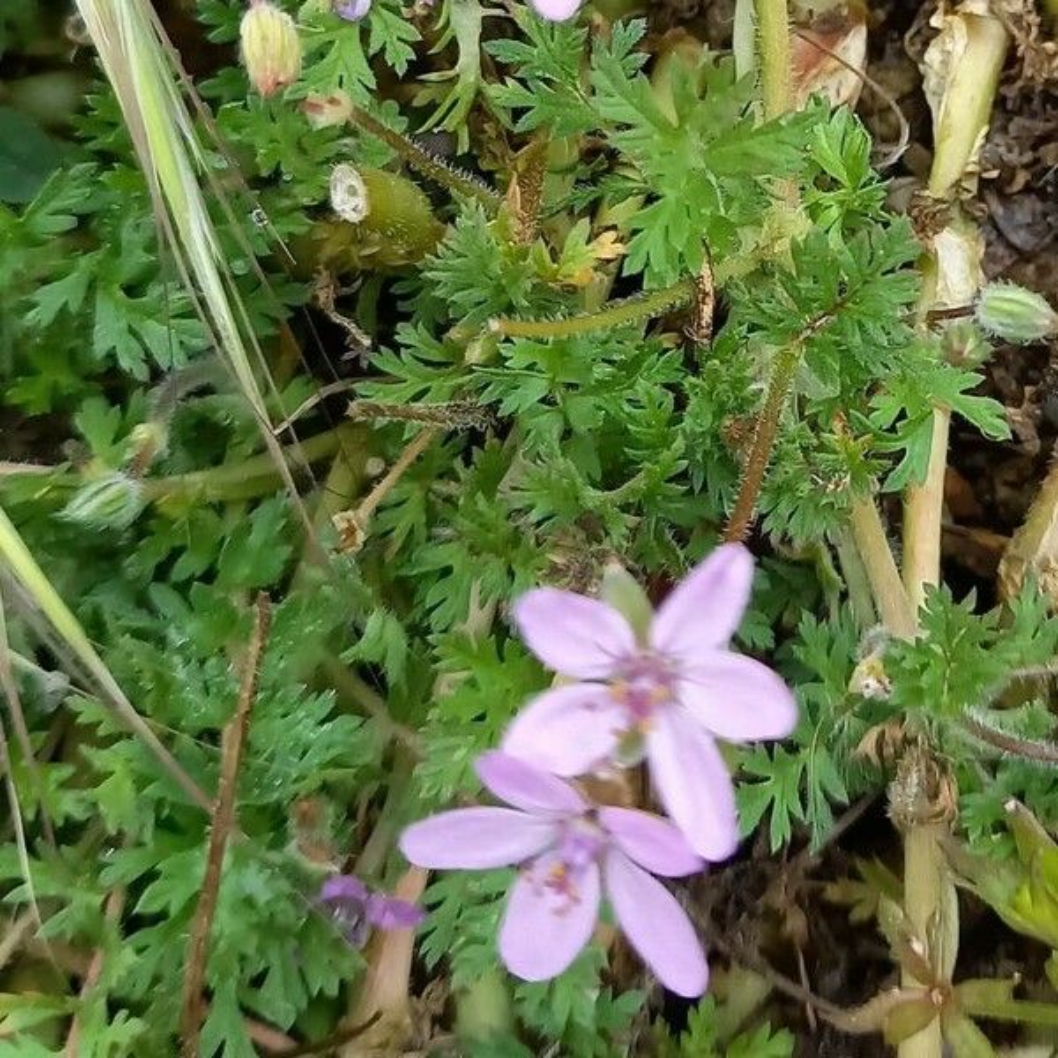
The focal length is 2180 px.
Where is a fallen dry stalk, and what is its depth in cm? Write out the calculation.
Pixel: (219, 836)
Endpoints: (184, 1055), (261, 593)
Apparent size = √((261 − 184)² + (1055 − 593)²) = 468 px
True size ≈ 2.5 cm
Distance from the camera = focal length × true size / apparent size = 2180 × 2.5 / 468 = 11.6 cm
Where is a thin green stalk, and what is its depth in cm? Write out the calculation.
Pixel: (598, 318)
Endpoints: (492, 332), (693, 295)
Apparent size = √((693 − 492)² + (332 − 295)²) = 204 px
True size ≈ 1.1 cm
Distance from the camera = focal length × true size / apparent size = 2180 × 1.1 / 204 = 11.8 cm
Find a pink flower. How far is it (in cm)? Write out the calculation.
Pixel: (655, 693)
Endpoints: (517, 623), (782, 736)
Apparent size = √((782 − 517)² + (736 − 623)²) = 288 px
True size ≈ 1.4 cm
Distance from the camera = focal length × true size / apparent size = 2180 × 1.4 / 288 = 10.6 cm
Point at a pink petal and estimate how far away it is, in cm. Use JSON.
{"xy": [476, 838], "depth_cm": 10.9}
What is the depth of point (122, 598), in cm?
12.9
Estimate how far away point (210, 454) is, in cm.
13.5
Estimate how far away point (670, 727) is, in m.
0.105
